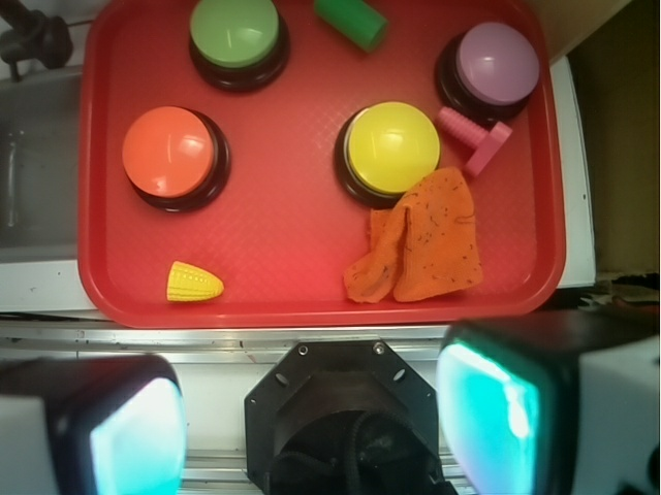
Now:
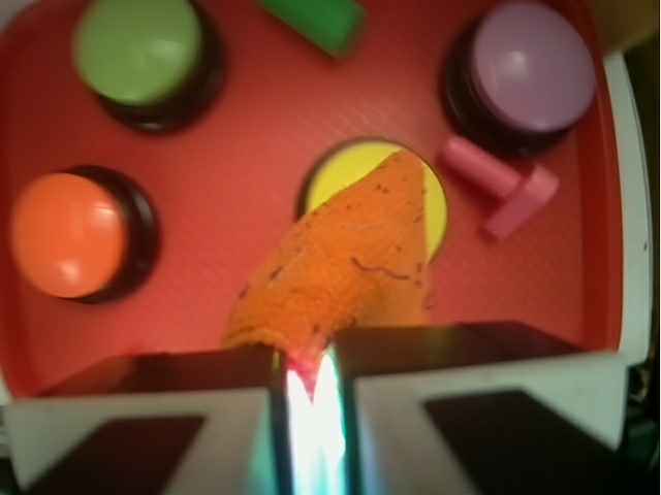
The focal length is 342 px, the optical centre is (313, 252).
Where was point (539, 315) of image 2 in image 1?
[505, 239]
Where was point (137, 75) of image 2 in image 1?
[234, 46]
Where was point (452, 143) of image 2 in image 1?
[444, 112]
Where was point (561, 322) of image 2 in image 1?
[521, 246]
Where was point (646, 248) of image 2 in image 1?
[585, 197]
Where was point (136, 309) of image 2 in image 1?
[207, 220]
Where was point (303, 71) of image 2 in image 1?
[342, 59]
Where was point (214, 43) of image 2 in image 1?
[283, 34]
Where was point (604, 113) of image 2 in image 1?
[548, 99]
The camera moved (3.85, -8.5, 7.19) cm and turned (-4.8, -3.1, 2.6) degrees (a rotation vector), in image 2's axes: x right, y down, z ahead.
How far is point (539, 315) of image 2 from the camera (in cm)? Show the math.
Match in image 1: (505, 239)
Lens distortion: too large to triangulate
Estimated depth ≈ 21.4 cm
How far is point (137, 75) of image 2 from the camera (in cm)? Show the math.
Match in image 1: (234, 46)
Lens distortion: too large to triangulate
Estimated depth ≈ 17.7 cm
